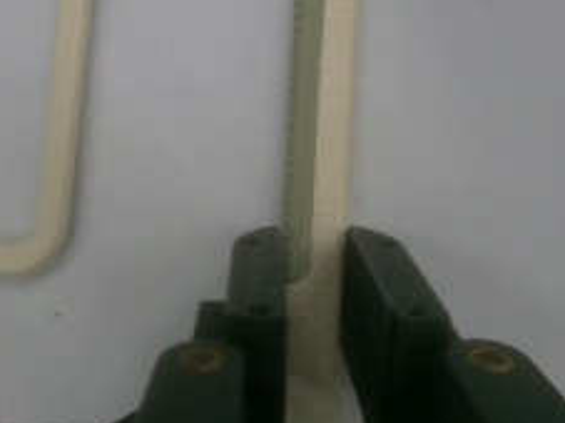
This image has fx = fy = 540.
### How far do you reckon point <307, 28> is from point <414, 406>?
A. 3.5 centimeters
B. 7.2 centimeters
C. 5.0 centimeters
B.

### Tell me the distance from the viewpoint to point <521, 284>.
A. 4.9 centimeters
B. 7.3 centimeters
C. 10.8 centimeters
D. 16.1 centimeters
C.

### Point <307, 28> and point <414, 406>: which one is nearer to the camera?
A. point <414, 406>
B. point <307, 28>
A.

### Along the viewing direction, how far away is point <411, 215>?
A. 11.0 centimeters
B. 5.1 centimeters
A.

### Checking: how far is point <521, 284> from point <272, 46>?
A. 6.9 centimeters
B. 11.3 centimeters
A.

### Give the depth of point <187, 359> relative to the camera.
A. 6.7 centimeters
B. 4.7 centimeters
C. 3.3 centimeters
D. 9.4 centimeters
A.

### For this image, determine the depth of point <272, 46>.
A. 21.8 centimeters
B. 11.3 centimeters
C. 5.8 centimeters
B.

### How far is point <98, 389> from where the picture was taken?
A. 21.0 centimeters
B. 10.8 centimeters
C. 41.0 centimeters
B.

